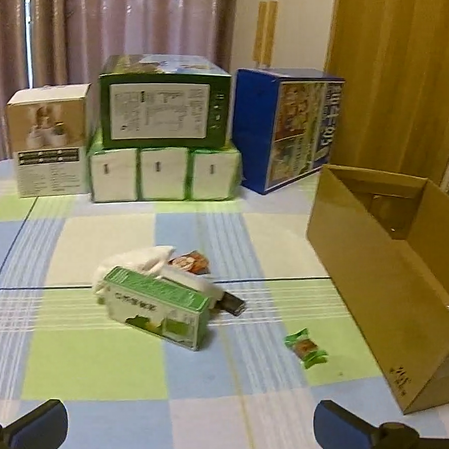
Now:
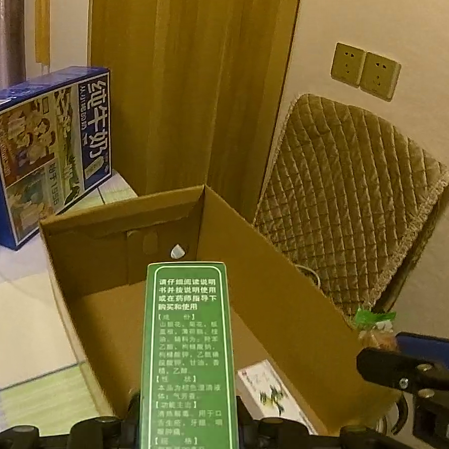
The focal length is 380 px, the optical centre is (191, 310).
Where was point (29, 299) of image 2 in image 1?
[282, 229]
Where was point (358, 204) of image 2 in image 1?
out of view
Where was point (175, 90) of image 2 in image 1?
[383, 111]
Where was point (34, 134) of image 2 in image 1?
[298, 109]
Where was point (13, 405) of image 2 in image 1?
[277, 292]
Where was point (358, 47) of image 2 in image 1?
out of view
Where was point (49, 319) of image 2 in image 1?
[301, 245]
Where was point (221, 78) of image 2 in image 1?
[416, 111]
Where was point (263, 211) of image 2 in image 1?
hidden
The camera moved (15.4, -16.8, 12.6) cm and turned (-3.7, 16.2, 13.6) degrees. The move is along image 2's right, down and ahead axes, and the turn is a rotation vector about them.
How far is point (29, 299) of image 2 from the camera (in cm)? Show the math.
Same point in image 1: (282, 229)
Lens distortion: too large to triangulate
Depth by eye ≈ 47.4 cm
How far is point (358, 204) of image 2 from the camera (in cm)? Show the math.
Same point in image 1: out of view, so can't triangulate
Depth by eye ≈ 70.8 cm
